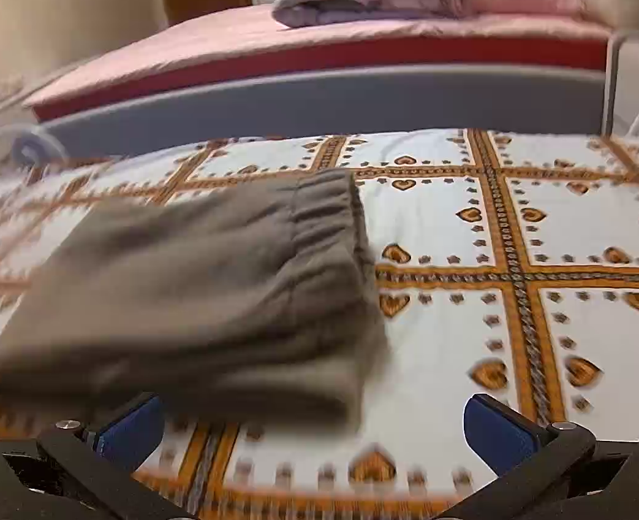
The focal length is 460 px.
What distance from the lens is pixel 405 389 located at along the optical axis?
0.27 meters

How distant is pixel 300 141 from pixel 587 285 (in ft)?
1.44

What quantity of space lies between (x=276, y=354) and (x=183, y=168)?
43.2 centimetres

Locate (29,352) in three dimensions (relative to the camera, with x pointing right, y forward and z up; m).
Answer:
(-0.198, 0.259, -0.060)

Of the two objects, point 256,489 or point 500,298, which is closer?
point 256,489

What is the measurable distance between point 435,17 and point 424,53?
173 mm

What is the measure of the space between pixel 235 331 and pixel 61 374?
124 millimetres

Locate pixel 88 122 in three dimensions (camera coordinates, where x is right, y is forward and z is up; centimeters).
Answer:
(-71.2, 123.9, 43.4)

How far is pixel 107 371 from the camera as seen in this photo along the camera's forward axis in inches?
10.04

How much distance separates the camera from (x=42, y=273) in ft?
1.19

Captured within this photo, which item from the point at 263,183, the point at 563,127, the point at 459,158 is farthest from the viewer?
the point at 563,127

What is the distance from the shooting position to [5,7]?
2.17m

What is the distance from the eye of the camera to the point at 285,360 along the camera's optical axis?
0.875 ft

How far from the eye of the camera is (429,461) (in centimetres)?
22.6

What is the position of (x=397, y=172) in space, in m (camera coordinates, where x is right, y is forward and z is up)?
(0.089, 0.514, 0.102)

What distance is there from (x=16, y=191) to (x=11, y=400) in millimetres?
579

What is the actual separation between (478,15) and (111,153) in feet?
3.85

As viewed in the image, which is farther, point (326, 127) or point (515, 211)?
point (326, 127)

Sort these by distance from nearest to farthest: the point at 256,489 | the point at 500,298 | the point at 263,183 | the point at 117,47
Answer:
1. the point at 256,489
2. the point at 500,298
3. the point at 263,183
4. the point at 117,47

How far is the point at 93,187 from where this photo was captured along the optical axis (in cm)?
62.9

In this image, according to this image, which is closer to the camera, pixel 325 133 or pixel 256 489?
pixel 256 489

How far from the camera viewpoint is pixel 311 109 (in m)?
1.12

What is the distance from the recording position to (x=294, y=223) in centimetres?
32.7
